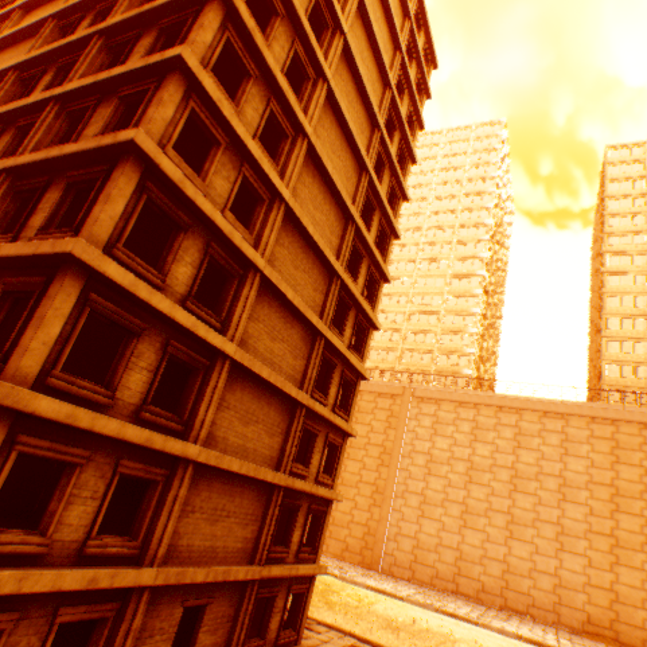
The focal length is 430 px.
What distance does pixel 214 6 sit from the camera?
12.6 meters

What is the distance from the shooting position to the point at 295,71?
1773cm

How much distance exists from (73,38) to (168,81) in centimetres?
728

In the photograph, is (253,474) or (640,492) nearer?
(253,474)

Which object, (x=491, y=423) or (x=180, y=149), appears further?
(x=491, y=423)

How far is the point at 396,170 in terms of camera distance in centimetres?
2490

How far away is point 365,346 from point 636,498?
29458 mm

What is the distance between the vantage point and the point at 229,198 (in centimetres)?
1339

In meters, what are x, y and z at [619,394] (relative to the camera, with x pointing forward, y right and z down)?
(45.85, 32.94, 7.94)

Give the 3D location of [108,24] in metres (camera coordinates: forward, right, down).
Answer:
(14.80, -6.97, -9.73)

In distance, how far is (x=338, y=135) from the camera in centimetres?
1941

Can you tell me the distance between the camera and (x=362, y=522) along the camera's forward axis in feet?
140

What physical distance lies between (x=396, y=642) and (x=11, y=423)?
75.1 feet

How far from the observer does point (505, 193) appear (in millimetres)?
76426

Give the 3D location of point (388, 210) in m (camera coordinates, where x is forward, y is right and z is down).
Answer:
(23.92, 3.64, -6.23)

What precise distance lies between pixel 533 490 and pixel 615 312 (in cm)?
2607

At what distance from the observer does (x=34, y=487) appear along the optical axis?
14137 millimetres

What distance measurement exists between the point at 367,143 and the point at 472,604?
35.4 meters

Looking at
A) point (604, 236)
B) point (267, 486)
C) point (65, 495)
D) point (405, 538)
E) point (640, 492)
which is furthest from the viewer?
point (604, 236)

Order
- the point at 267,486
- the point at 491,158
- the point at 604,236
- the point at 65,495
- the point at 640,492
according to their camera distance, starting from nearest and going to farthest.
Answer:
1. the point at 65,495
2. the point at 267,486
3. the point at 640,492
4. the point at 604,236
5. the point at 491,158

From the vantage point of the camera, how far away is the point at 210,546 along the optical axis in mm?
13151

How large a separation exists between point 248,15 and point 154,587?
16.3 metres

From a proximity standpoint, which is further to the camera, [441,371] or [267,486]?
[441,371]
